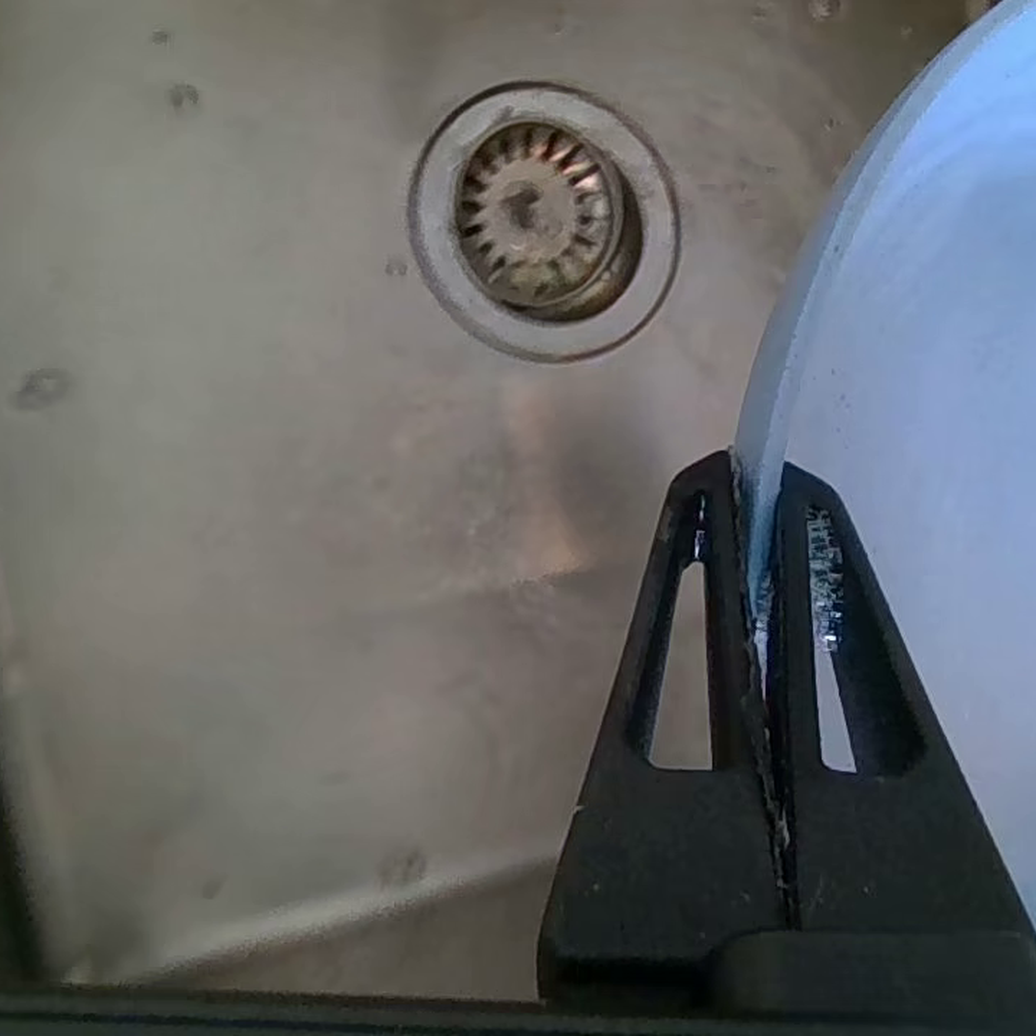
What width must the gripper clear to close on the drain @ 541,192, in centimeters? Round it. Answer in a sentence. The width across the drain @ 541,192 works out to 12 cm.
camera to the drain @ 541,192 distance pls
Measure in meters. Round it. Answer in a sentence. The camera is separated from the drain @ 541,192 by 0.40 m.
